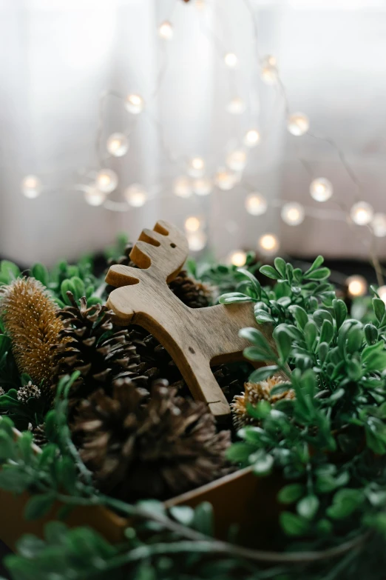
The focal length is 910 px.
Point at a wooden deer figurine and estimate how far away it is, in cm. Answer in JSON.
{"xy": [175, 317], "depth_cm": 47.6}
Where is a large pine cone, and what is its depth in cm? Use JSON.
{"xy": [149, 441], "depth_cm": 39.1}
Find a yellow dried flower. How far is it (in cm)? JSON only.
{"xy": [255, 398], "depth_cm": 44.9}
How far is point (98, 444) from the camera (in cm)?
38.8
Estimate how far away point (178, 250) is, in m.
0.512
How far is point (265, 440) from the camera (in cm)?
40.7
